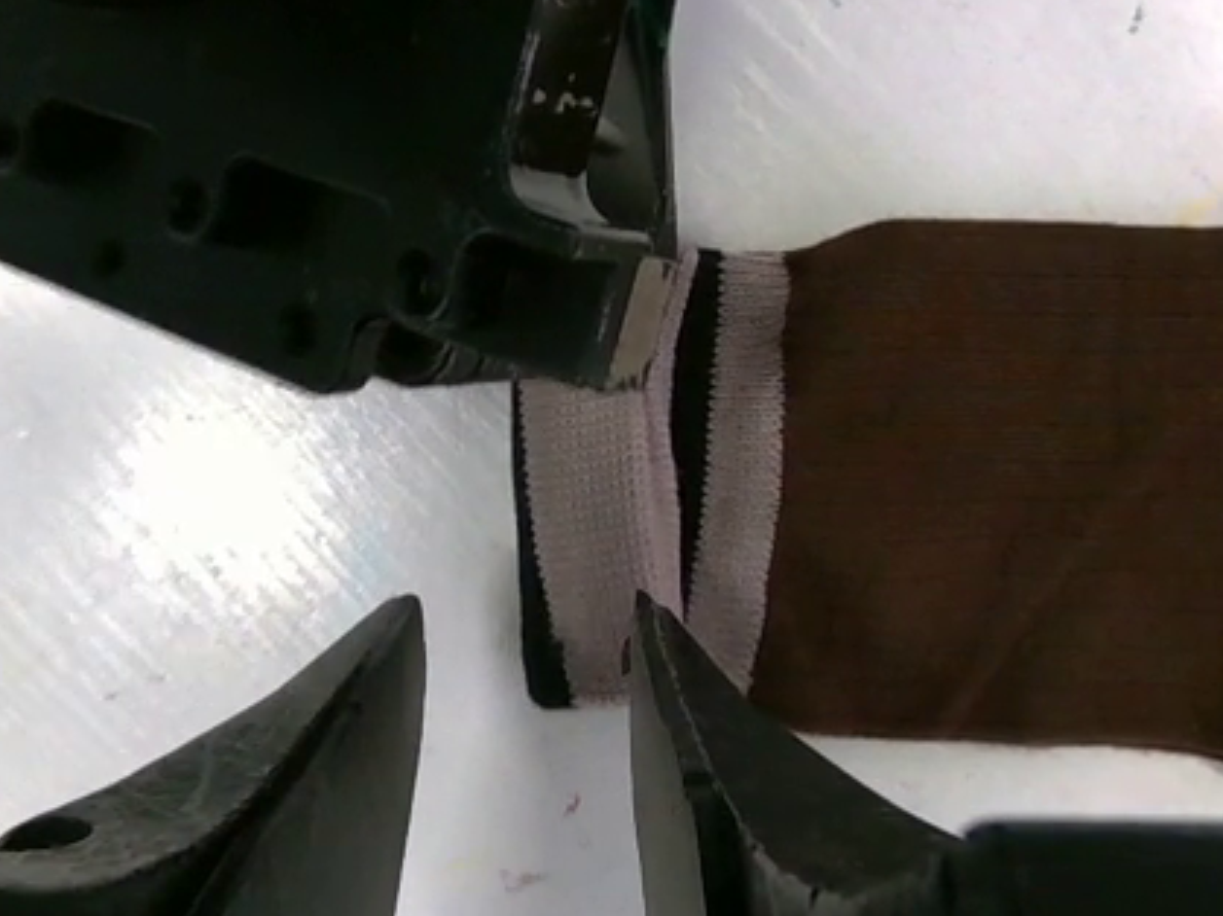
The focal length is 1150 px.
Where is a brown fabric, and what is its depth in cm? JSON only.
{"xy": [1128, 482], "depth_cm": 17.6}
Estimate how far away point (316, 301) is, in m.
0.083
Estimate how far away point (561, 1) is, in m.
0.068
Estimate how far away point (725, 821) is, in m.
0.080
